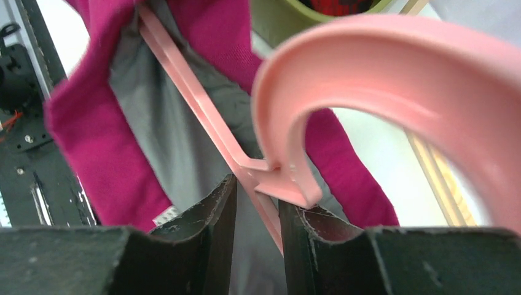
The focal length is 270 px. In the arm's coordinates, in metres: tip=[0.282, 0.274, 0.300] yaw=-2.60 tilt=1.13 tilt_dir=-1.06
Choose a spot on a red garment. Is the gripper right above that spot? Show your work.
Red garment: at (87, 125)
Going straight down, the gripper lands at: (256, 178)
Gap right in the image ≈ -0.096 m
Gap up in the image ≈ 0.029 m
Image right, in the arm's axes = (cos(yaw), sin(yaw)) = (cos(-2.60), sin(-2.60)) = (-0.857, -0.516)
Image up, in the arm's axes = (-sin(yaw), cos(yaw)) = (0.516, -0.857)
Move = gap right × image right + gap up × image up = -0.096 × (-0.857, -0.516) + 0.029 × (0.516, -0.857) = (0.097, 0.025) m
Goal = tip + move = (0.282, 0.274) + (0.097, 0.025) = (0.379, 0.299) m
Distance to move = √(0.097² + 0.025²) = 0.100 m
Lined up (within 0.02 m)? 0.100 ≥ 0.02, so no
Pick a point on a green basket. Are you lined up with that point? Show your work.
Green basket: at (282, 18)
Going straight down, the gripper lands at: (256, 178)
Gap right in the image ≈ 0.044 m
Gap up in the image ≈ 0.249 m
Image right, in the arm's axes = (cos(yaw), sin(yaw)) = (cos(-2.60), sin(-2.60)) = (-0.857, -0.516)
Image up, in the arm's axes = (-sin(yaw), cos(yaw)) = (0.516, -0.857)
Move = gap right × image right + gap up × image up = 0.044 × (-0.857, -0.516) + 0.249 × (0.516, -0.857) = (0.091, -0.236) m
Goal = tip + move = (0.282, 0.274) + (0.091, -0.236) = (0.373, 0.038) m
Distance to move = √(0.091² + (-0.236)²) = 0.253 m
Lined up (within 0.02 m)? 0.253 ≥ 0.02, so no
